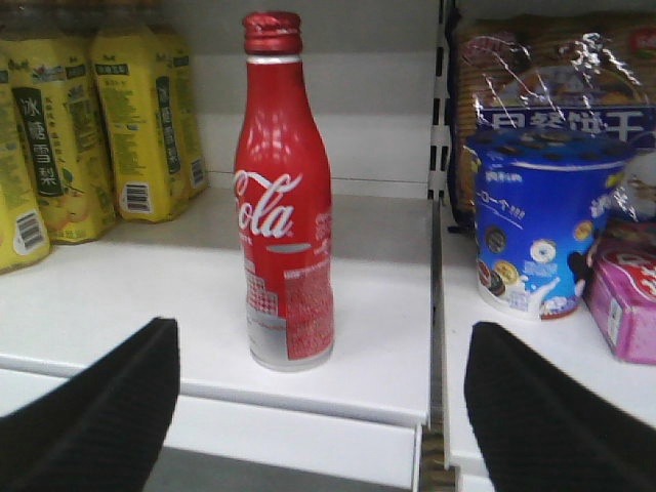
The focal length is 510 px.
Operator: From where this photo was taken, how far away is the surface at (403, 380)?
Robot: Roughly 0.28 meters
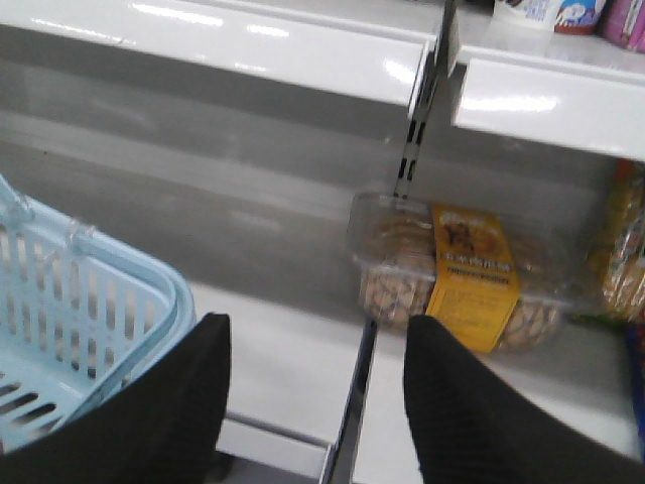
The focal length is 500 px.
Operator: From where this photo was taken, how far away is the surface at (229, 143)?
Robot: Roughly 0.69 meters
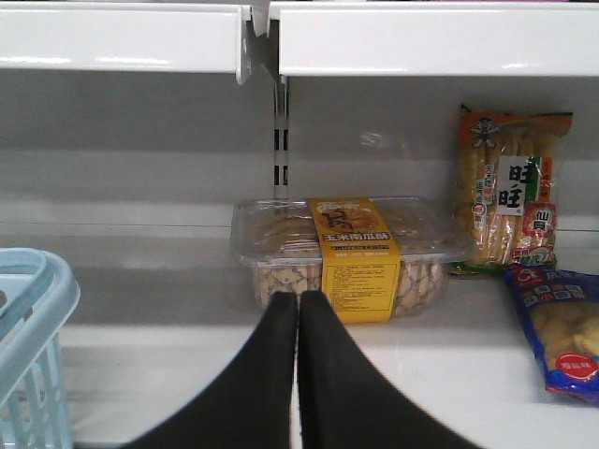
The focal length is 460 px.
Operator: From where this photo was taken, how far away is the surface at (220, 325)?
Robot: Roughly 0.48 meters
